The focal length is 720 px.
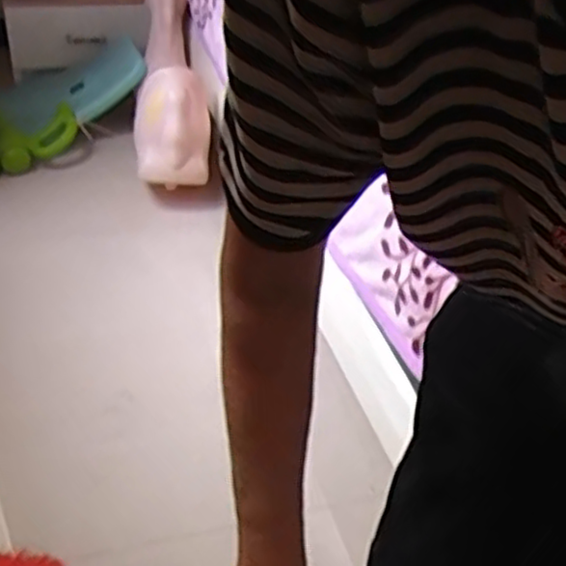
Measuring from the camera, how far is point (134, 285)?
1712 mm

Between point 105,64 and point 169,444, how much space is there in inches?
45.85

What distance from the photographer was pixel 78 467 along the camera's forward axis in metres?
1.228

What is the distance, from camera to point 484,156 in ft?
0.950

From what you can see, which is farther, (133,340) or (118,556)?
(133,340)

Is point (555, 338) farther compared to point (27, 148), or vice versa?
point (27, 148)

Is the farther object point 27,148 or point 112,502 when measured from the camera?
point 27,148

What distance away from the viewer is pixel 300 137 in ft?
1.013

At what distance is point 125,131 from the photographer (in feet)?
6.371

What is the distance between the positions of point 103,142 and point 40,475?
1.012 metres

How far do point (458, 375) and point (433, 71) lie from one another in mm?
346

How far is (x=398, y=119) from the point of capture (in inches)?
10.78

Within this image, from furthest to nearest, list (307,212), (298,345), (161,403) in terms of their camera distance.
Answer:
1. (161,403)
2. (298,345)
3. (307,212)

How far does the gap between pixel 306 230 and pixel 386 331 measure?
67.4 centimetres

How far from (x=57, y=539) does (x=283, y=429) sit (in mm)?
801

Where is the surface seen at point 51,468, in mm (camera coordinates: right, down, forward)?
(-391, 312, 1208)

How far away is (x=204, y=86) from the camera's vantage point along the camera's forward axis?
5.624 feet

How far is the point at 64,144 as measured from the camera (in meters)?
1.871

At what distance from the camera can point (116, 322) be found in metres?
1.621

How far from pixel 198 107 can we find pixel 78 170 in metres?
0.422

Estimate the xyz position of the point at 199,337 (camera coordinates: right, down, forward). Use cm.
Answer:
(-18.5, 12.1, 157.7)

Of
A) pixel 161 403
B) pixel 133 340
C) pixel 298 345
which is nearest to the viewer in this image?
pixel 298 345

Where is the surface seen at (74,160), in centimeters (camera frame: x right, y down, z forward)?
(-56.1, -33.0, 191.3)
